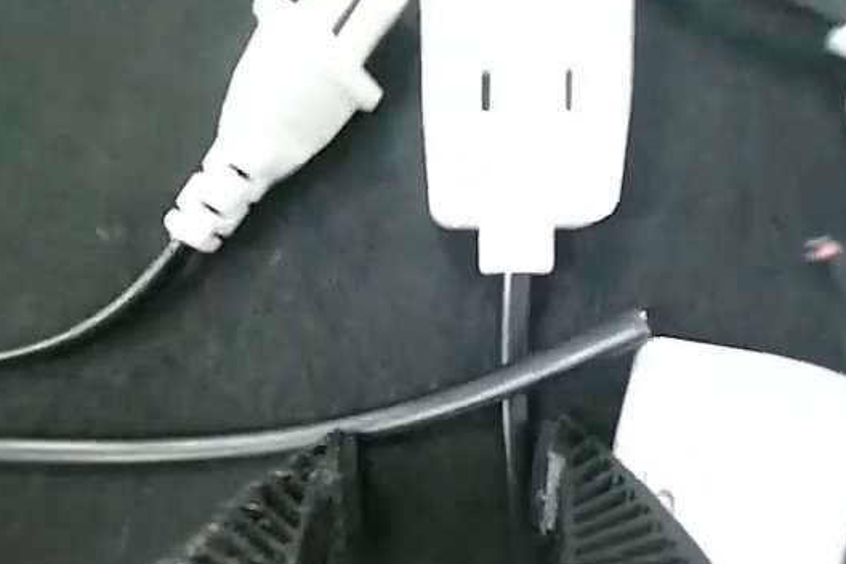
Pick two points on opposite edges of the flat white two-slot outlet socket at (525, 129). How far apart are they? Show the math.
Actual span ~ 3.0 cm
Edges: (423, 129), (627, 129)
Apparent span = 627 - 423 = 204 px
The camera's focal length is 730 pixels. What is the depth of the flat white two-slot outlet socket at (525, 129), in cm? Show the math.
Distance from the camera = focal length * actual span / apparent span = 730 * 3.0 / 204 = 10.7 cm
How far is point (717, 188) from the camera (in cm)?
12.2
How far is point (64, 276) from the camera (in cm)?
12.4
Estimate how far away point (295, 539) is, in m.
0.10
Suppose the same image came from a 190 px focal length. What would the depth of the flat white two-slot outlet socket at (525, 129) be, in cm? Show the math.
Distance from the camera = focal length * actual span / apparent span = 190 * 3.0 / 204 = 2.8 cm
